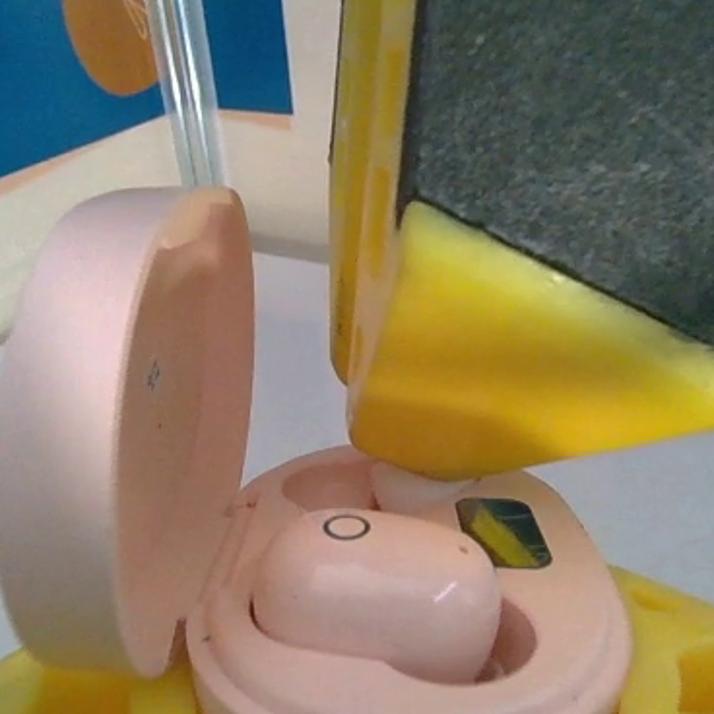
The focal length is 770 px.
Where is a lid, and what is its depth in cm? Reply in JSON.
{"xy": [123, 398], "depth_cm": 4.7}
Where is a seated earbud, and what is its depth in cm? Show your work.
Pixel: (394, 588)
Endpoints: (263, 558), (500, 619)
Size in the image = √((500 − 263)² + (619 − 558)²) = 245 px
True size ≈ 2.0 cm
Distance = focal length × true size / size in the image = 770 × 2.0 / 245 = 6.3 cm
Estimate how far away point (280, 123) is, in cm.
80.7
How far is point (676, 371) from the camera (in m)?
0.059
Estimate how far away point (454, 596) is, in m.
0.060
